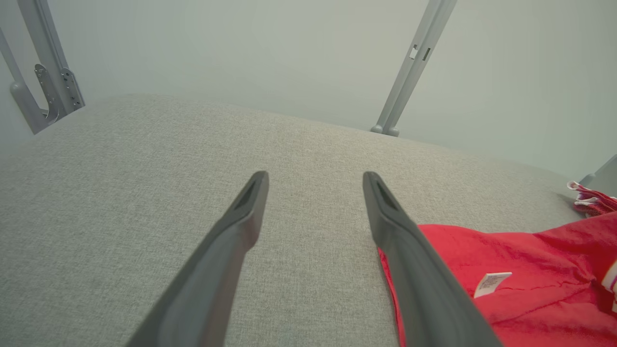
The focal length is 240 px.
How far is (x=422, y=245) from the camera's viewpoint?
0.241 feet

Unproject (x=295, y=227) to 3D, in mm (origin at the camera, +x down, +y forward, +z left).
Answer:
(62, 239, 12)

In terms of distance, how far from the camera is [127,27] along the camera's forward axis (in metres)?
0.551

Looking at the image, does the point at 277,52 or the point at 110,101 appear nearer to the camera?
the point at 110,101

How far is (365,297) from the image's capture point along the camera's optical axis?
204mm

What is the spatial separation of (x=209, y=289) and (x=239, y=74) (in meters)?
0.666

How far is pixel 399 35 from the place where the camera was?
1.987 ft

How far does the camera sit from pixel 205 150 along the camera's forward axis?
0.300 metres

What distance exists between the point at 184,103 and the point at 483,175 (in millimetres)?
527

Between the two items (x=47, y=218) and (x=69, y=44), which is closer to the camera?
(x=47, y=218)

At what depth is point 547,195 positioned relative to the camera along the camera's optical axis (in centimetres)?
40.7

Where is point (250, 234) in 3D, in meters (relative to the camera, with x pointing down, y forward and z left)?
(0.025, 0.086, 0.021)

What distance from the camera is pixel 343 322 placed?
0.613ft

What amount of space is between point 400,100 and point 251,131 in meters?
0.528

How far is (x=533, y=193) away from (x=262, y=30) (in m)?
0.663

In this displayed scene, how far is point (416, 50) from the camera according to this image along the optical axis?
630 mm

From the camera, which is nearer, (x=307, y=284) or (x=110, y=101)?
(x=307, y=284)
